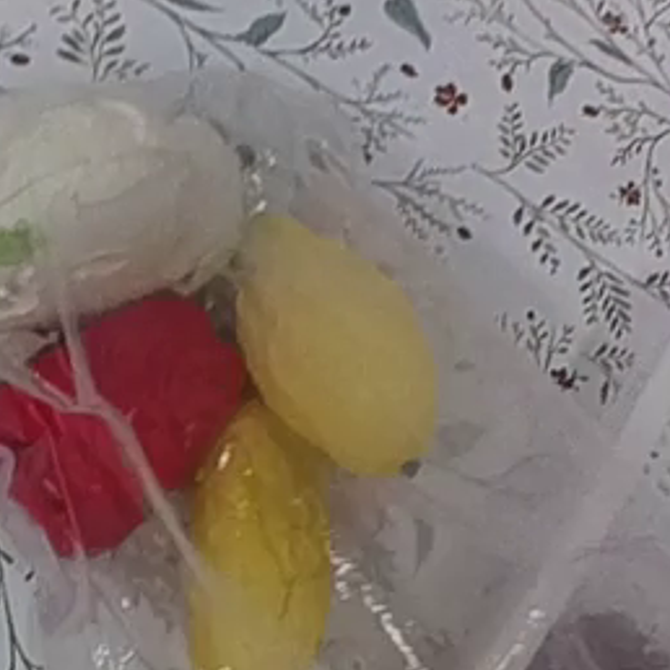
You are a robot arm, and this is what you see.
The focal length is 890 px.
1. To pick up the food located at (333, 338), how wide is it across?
About 0.058 m
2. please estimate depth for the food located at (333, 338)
About 0.278 m
